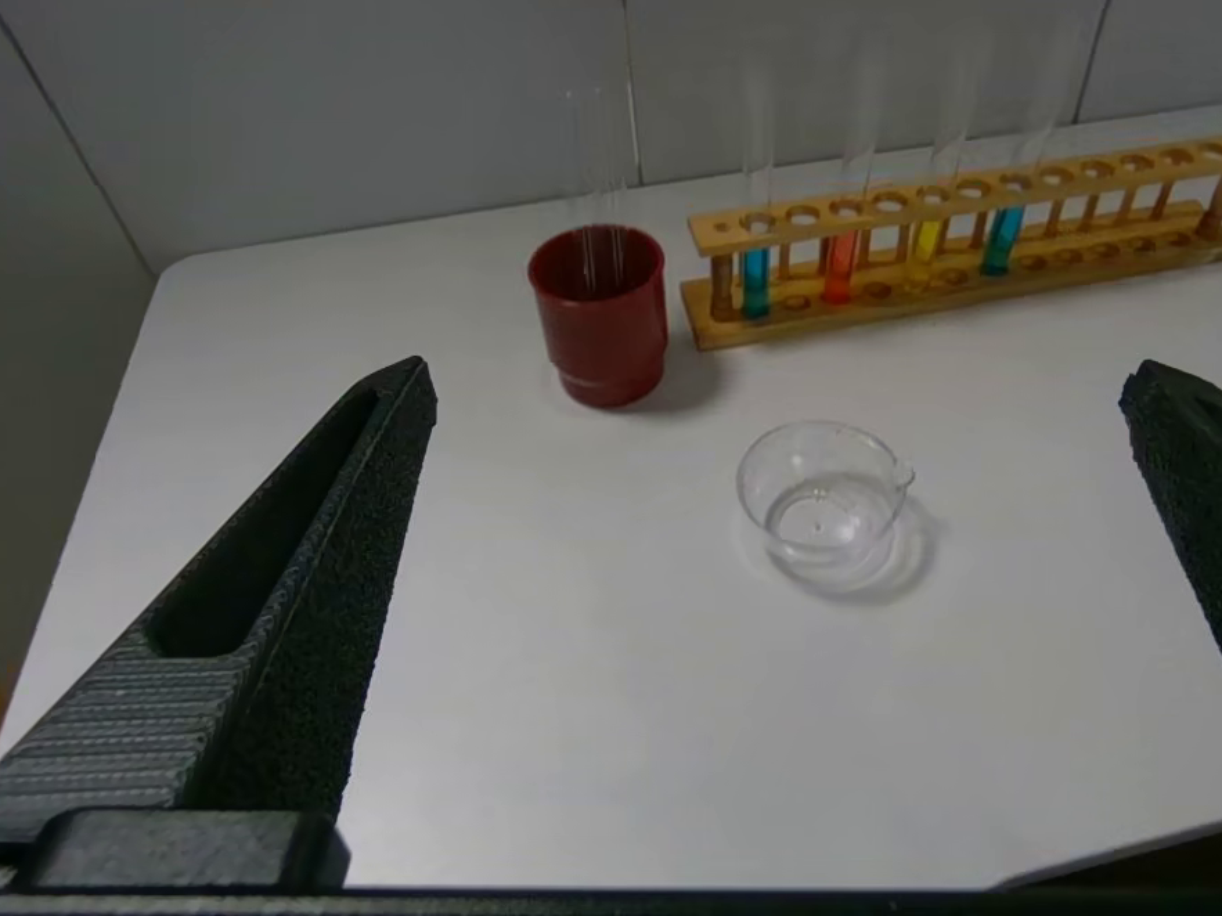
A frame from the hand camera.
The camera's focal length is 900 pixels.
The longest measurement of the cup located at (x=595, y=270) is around 111 mm.
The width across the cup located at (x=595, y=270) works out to 77 mm.
